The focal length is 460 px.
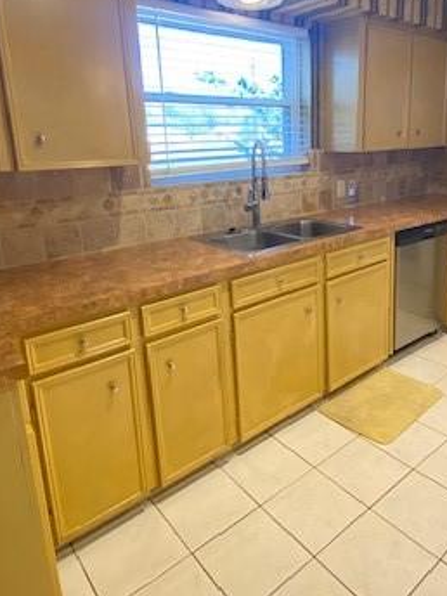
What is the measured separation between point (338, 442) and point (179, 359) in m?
0.93

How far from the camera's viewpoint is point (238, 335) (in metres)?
2.06

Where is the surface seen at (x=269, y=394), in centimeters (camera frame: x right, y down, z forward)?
(24, 45, 227)

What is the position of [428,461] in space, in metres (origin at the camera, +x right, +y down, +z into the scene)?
(0.94, 0.73, 2.06)

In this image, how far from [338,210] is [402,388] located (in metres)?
1.24

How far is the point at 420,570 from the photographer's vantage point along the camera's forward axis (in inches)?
63.7

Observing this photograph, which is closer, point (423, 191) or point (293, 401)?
point (293, 401)

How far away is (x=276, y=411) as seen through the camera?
232cm

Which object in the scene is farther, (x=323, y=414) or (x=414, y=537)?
(x=323, y=414)

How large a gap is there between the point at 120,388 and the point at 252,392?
66 cm

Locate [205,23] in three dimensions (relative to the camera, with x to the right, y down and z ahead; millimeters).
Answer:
(-91, -1476, 2313)

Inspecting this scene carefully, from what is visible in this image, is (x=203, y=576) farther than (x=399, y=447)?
No

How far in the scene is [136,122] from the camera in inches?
72.5

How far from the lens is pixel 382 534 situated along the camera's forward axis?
1764 millimetres

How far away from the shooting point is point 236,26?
241cm

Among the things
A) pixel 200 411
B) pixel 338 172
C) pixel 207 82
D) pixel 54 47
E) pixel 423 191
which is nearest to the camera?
pixel 54 47

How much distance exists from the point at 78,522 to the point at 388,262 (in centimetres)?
194

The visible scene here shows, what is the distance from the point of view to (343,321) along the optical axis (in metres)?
2.48

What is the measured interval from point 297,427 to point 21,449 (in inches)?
55.5

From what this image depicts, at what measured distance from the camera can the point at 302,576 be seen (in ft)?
5.48

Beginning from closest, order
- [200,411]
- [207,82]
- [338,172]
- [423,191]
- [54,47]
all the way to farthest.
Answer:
[54,47] → [200,411] → [207,82] → [338,172] → [423,191]

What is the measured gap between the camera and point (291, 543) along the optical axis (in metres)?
1.79

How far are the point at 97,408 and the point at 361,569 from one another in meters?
1.07
